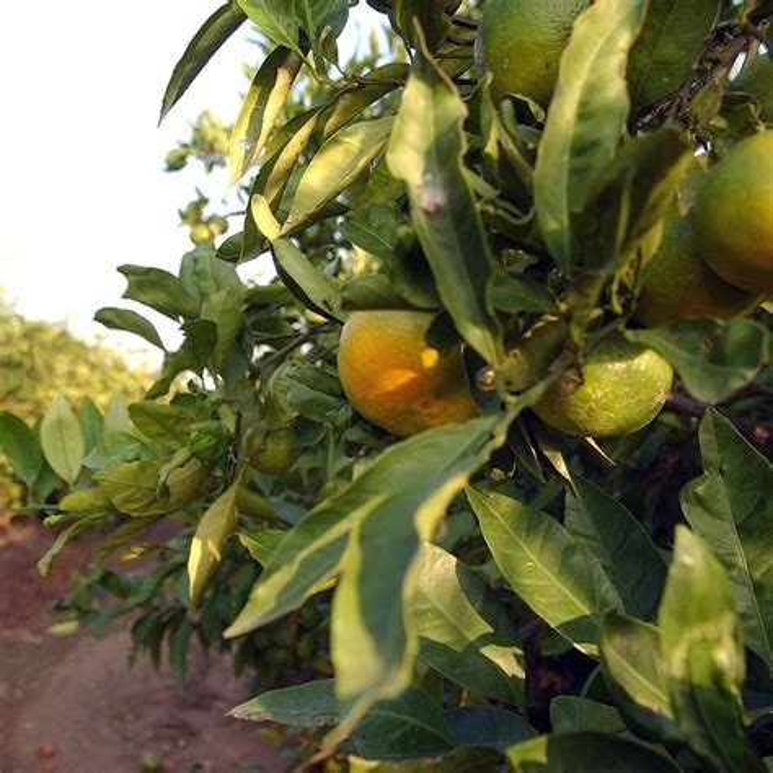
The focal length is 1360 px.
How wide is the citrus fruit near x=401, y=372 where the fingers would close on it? around 6 centimetres
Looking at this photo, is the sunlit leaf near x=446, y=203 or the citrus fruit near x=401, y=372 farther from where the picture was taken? the citrus fruit
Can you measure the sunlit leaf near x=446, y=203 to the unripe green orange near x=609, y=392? around 11 centimetres
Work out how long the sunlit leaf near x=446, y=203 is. around 11 centimetres
